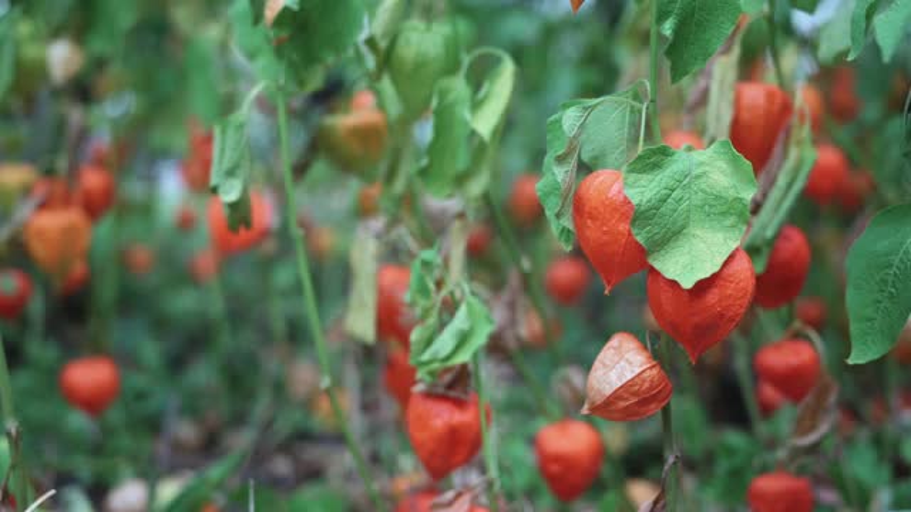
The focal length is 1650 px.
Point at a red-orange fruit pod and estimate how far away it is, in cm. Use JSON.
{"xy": [607, 228], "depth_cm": 64.4}
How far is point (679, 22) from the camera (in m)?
0.656
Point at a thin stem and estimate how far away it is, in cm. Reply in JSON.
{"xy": [520, 260], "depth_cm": 88.0}
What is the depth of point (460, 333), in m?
0.759
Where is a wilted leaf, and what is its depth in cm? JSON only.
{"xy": [689, 208], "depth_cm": 63.9}
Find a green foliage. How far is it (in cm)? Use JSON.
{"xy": [588, 145], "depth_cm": 70.5}
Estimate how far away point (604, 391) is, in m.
0.656
